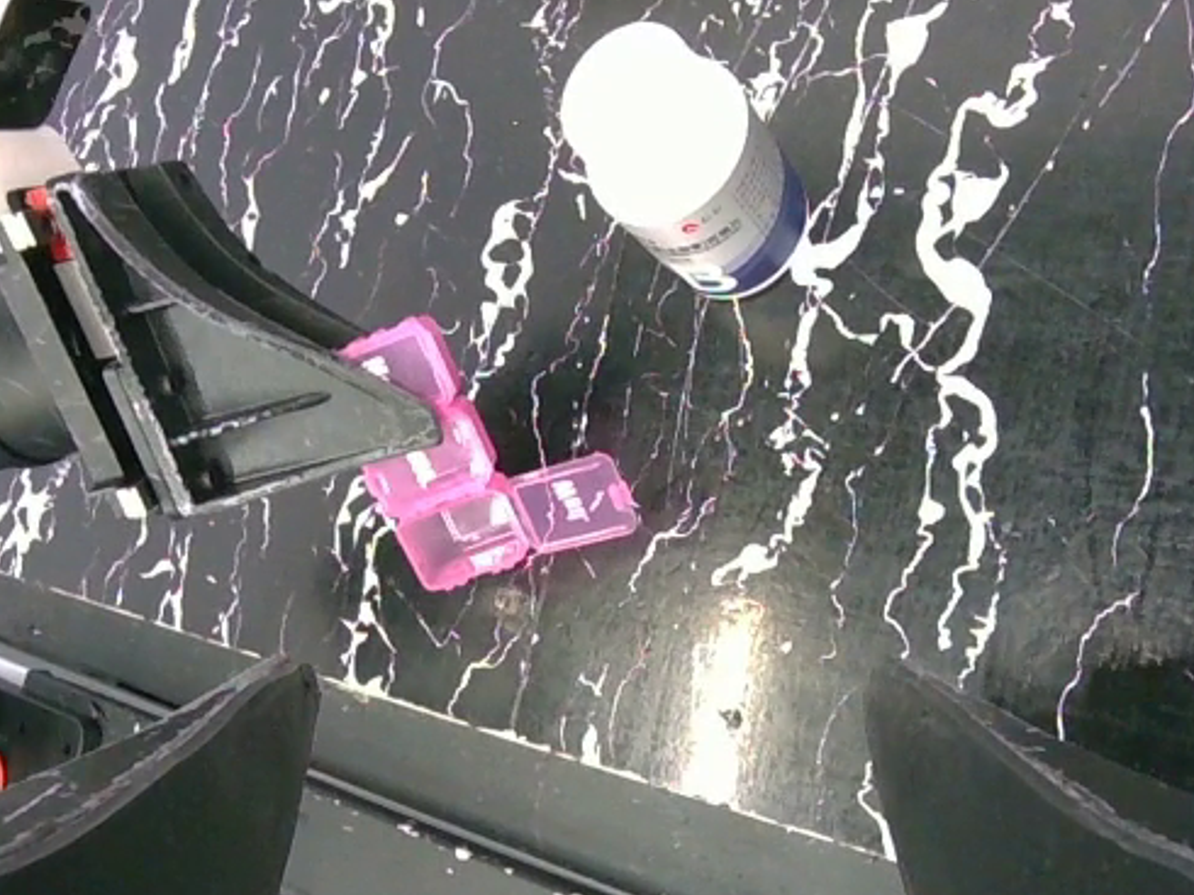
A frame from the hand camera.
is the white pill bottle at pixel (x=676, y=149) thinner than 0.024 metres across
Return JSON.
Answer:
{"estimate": false}
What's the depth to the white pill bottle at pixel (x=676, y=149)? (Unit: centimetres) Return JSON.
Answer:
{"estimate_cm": 25.6}
